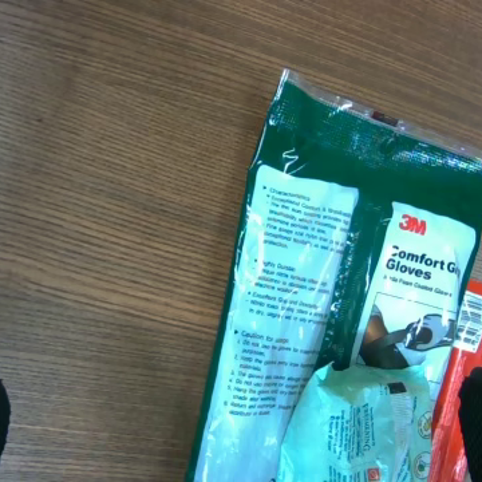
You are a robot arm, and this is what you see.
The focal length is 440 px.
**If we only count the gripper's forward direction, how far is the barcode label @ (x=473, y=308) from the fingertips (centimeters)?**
Something like 12.7 cm.

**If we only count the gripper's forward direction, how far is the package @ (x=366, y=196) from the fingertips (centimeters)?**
Something like 13.0 cm.

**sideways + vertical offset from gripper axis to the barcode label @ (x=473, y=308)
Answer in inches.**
Shift 5.1 in to the right and 2.6 in down.

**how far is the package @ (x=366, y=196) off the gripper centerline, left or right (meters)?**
About 0.063 m to the right.

